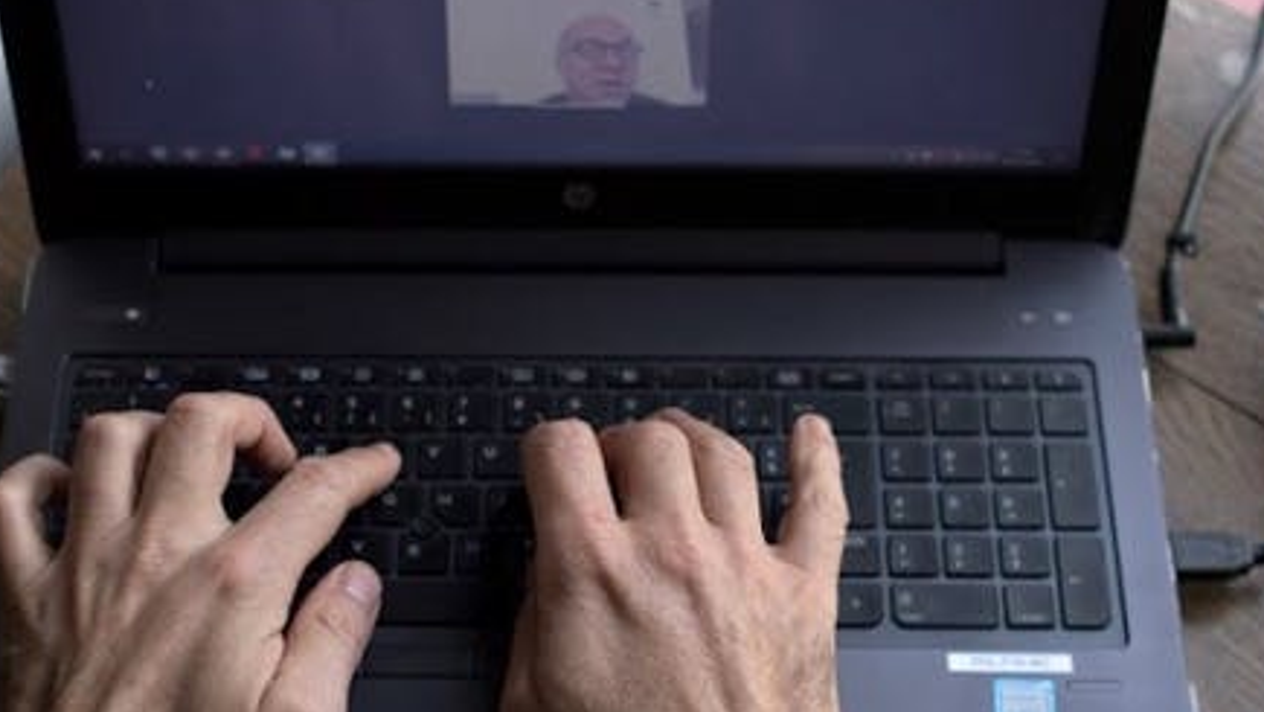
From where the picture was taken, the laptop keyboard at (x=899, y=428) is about 1.137 m away.
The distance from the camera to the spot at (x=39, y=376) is 1.156 m.
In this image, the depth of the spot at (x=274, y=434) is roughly 1.117 m.
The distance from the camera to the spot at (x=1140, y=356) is 1.144 m.
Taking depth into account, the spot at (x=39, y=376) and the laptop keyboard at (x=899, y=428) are 0.279 m apart.
